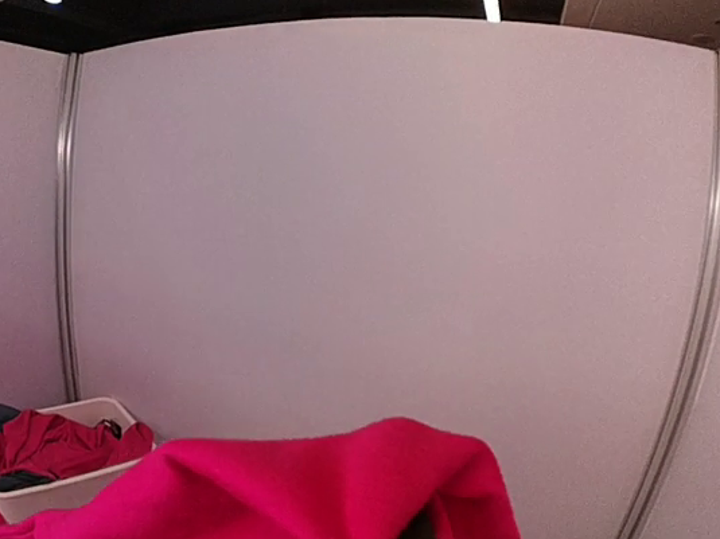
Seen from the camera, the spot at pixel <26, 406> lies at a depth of 33 inches.
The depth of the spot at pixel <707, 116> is 20 inches.
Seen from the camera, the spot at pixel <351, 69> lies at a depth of 26 inches.
